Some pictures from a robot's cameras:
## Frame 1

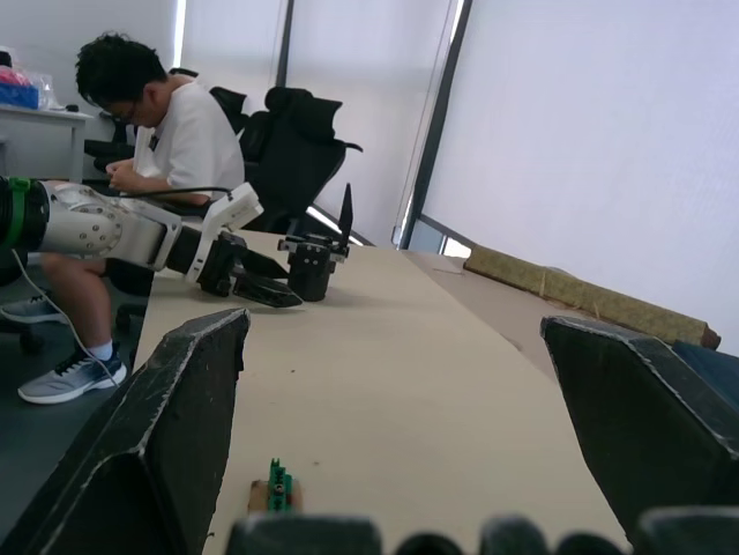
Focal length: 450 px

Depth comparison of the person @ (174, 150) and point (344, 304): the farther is the person @ (174, 150).
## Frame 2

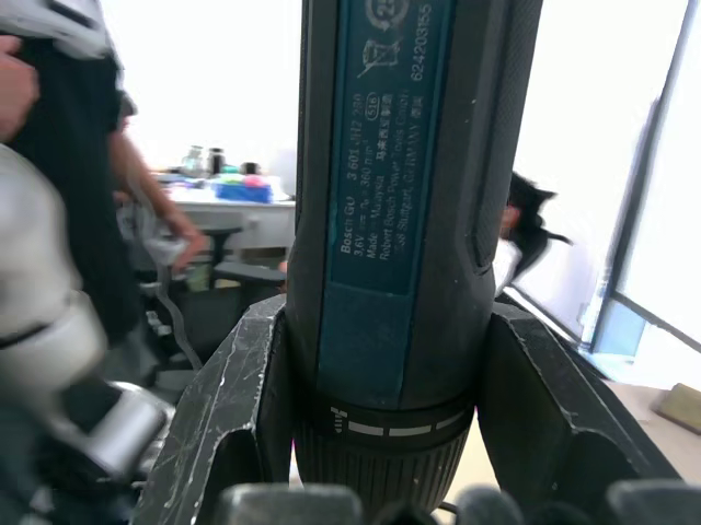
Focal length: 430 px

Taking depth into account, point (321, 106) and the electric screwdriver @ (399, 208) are two centimetres apart.
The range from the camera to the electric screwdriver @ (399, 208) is six centimetres.
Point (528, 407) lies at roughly seven centimetres from the camera.
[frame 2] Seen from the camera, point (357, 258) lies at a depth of six centimetres.
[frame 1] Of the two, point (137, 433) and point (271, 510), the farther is point (271, 510).
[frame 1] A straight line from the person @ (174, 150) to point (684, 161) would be one hundred twenty-three centimetres long.
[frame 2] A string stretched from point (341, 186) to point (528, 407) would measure four centimetres.
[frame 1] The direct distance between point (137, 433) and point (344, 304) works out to forty-eight centimetres.
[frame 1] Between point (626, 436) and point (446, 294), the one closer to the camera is point (626, 436).
